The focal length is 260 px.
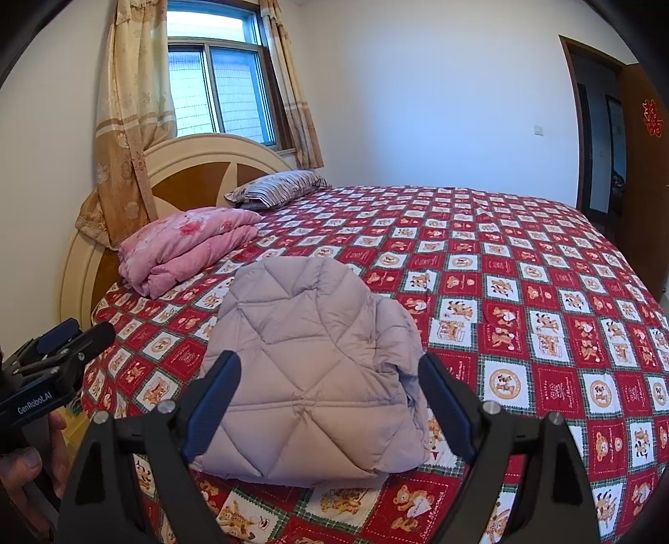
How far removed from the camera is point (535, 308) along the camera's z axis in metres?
0.381

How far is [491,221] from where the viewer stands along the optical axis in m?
0.755

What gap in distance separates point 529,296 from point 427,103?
6.544 feet

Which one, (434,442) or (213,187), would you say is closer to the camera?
(434,442)

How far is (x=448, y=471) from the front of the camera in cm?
18.4

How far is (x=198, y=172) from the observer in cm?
118.8

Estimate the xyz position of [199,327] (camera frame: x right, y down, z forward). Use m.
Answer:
(-0.276, 0.092, 0.499)

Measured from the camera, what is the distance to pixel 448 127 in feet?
5.467

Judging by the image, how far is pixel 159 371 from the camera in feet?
1.275

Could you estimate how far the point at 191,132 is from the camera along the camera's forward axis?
1226mm

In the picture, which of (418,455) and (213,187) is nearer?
(418,455)

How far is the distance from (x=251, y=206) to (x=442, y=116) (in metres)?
1.707

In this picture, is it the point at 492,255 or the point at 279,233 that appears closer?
the point at 492,255

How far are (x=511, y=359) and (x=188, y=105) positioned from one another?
6.230 ft

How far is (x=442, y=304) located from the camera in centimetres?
45.5

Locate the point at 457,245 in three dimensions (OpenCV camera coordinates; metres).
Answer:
(0.362, -0.107, 0.640)

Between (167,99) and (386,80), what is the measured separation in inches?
67.52

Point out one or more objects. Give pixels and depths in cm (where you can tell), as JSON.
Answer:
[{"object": "grey quilted jacket", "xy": [310, 356]}, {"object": "striped pillow", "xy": [280, 188], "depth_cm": 133.0}, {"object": "red patterned bedspread", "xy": [523, 293], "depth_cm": 42.1}, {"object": "folded pink quilt", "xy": [184, 247], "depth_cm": 73.8}]
